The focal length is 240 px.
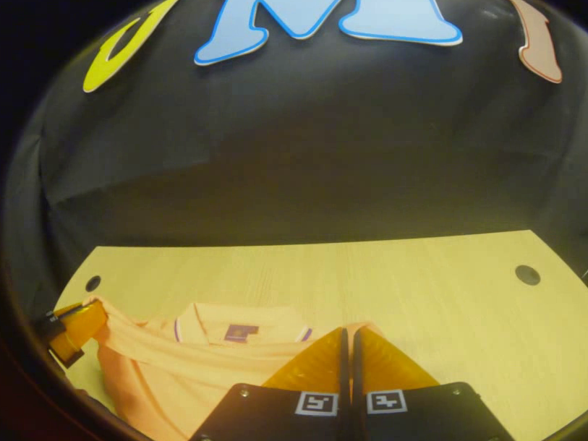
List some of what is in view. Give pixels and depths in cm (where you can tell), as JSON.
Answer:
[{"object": "collar", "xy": [232, 325], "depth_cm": 25.2}, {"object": "table", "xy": [449, 307], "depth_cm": 22.9}, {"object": "shirt", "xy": [174, 379]}]

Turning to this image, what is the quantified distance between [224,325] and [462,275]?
348mm

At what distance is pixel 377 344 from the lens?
105 millimetres

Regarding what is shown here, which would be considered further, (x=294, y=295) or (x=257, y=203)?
(x=257, y=203)

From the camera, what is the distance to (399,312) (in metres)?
0.244

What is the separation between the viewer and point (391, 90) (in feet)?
0.769

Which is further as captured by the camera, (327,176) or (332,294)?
(327,176)

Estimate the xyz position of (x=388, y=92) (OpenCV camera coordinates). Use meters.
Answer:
(0.109, -0.191, 0.238)

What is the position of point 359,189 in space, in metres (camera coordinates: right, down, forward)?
(0.095, -0.052, 0.329)

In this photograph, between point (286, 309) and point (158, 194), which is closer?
point (286, 309)

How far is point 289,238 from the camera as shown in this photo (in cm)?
39.5

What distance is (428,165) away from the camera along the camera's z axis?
11.44 inches

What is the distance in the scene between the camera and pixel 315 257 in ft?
1.198

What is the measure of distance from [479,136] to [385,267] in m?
0.280

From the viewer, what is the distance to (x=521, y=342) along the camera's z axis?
5.43 inches

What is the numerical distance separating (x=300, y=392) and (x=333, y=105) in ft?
1.026

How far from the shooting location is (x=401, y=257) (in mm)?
336

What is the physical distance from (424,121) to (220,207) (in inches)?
13.36
